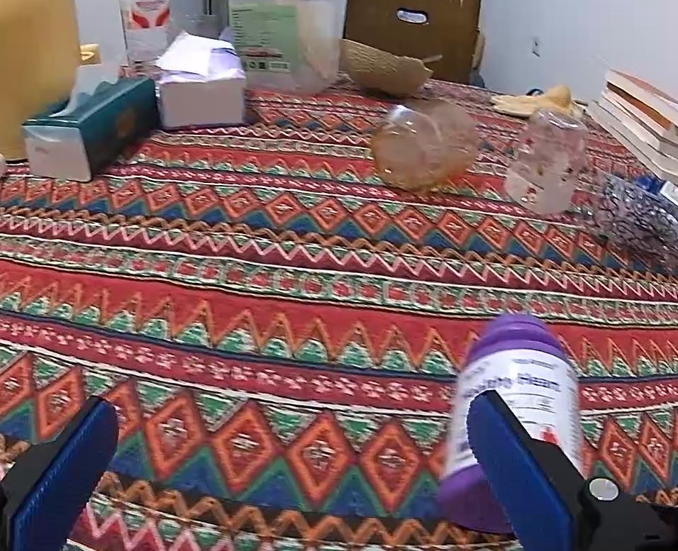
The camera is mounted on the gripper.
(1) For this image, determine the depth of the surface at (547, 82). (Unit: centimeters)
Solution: The surface at (547, 82) sits about 166.3 centimeters away.
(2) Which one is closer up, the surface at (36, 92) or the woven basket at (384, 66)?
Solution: I'd say the surface at (36, 92).
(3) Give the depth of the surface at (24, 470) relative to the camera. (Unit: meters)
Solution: Approximately 0.066 meters.
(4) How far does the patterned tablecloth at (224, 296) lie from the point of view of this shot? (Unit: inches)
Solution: The patterned tablecloth at (224, 296) sits about 10.6 inches away.
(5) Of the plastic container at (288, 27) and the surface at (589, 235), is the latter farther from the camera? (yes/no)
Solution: no
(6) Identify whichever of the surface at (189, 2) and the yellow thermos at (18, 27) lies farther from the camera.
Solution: Farther: the surface at (189, 2)
